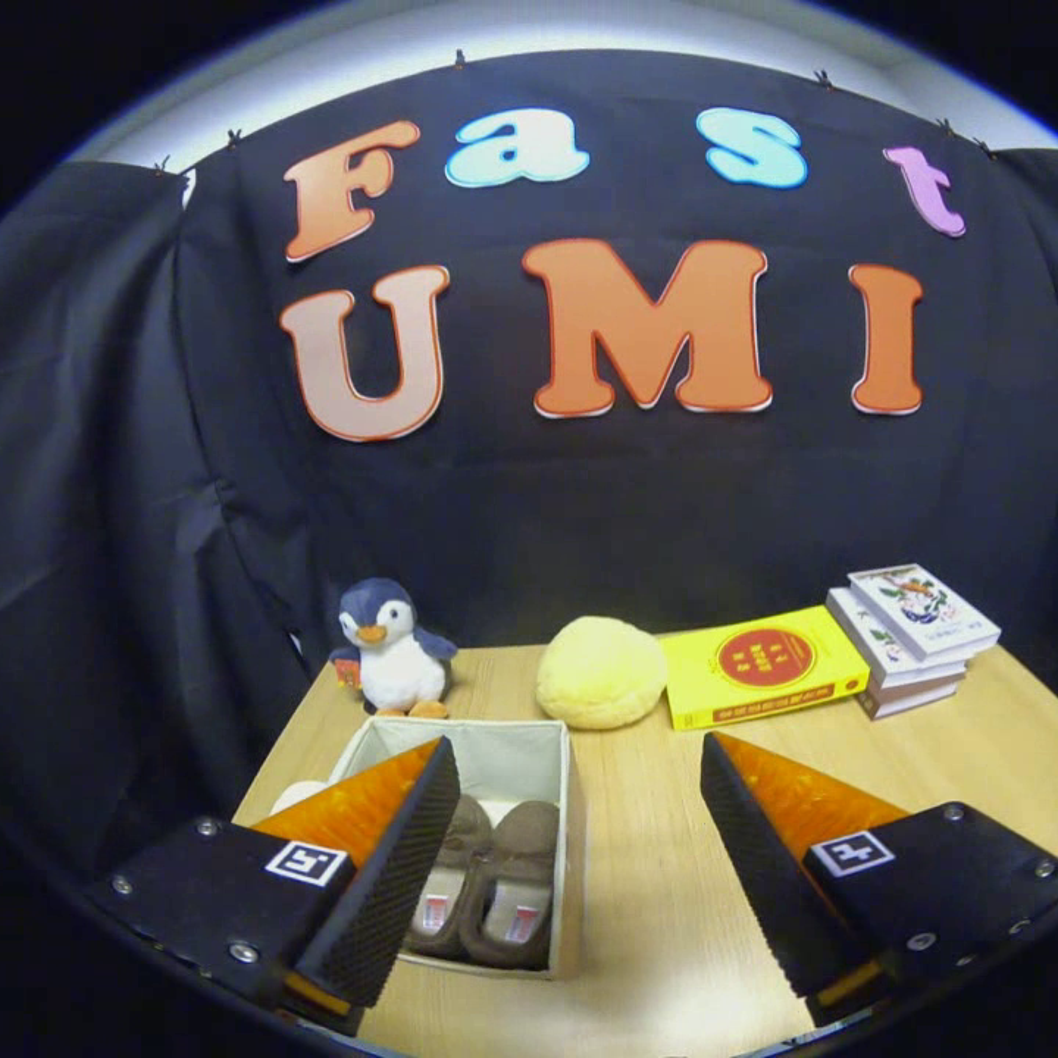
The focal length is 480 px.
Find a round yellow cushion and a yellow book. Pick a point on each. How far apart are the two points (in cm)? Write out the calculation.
Round yellow cushion: at (601, 673), depth ≈ 52.2 cm
Yellow book: at (763, 666), depth ≈ 57.1 cm
Difference across the image ≈ 21.2 cm
Depth difference = 57.1 − 52.2 = 4.9 cm
Straight-line distance = √(difference across the image² + depth difference²) = √(21.2² + 4.9²) = 21.8 cm
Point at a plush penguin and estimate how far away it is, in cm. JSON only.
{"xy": [391, 648], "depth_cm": 56.3}
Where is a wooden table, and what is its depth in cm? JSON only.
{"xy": [948, 766], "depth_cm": 38.0}
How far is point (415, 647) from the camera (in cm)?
58.0
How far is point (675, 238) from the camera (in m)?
0.556
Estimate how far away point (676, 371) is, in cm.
64.7
